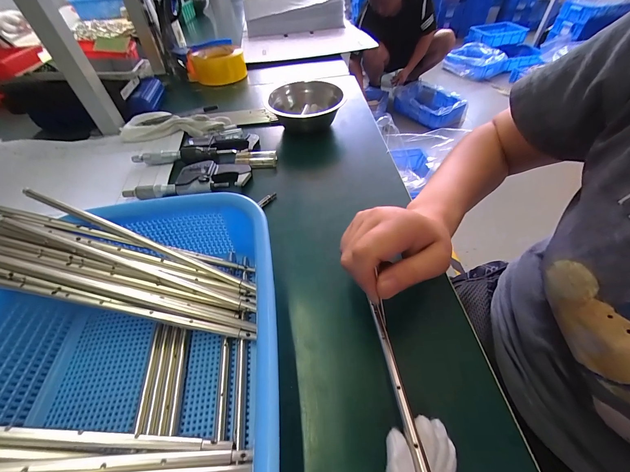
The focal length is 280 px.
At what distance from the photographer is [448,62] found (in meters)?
1.979

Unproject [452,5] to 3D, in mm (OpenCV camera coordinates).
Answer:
(1037, -1741, 2091)

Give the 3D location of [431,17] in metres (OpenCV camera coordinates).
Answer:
(0.642, -1.204, 1.523)

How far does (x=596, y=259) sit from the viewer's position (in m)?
0.192

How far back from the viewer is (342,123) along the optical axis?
0.466m

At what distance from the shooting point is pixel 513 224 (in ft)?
1.789

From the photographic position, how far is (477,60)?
2.057 metres

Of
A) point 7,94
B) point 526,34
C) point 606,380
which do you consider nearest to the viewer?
point 606,380

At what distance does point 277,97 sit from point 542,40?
2508 mm

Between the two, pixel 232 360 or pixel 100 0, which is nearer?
pixel 232 360

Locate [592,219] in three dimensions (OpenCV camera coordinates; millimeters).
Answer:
(198, -12, 198)

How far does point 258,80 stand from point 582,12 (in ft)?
7.455

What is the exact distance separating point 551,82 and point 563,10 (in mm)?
2440

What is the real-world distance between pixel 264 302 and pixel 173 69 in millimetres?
654

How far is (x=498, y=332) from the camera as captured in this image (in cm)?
30.9

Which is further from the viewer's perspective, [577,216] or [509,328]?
[509,328]

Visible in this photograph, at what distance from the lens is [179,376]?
0.721ft

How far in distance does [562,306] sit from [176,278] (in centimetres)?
31.2

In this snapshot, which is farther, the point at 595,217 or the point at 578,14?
the point at 578,14

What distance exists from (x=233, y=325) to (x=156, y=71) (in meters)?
0.676

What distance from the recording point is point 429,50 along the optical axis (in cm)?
161.2

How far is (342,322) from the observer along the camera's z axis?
9.70 inches

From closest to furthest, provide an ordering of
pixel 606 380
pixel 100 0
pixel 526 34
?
1. pixel 606 380
2. pixel 100 0
3. pixel 526 34
